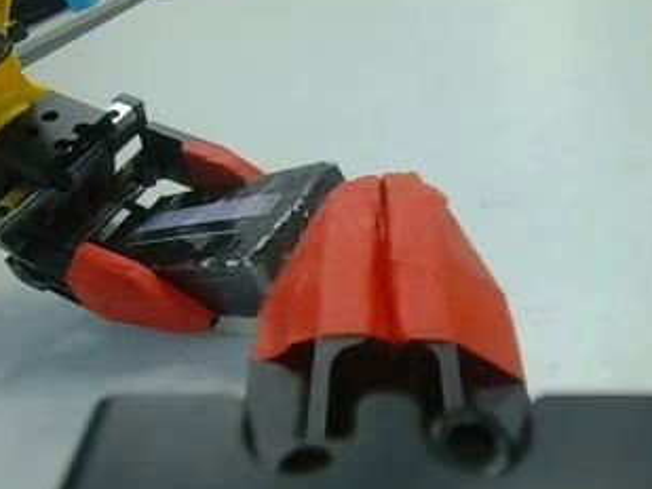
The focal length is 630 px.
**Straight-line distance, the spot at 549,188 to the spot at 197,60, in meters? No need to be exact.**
0.42 meters

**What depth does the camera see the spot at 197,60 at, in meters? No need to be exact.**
0.57 meters

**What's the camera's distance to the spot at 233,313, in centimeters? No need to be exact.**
23 centimeters

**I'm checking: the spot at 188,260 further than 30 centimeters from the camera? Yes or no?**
No

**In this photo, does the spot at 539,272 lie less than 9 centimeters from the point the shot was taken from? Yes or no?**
No

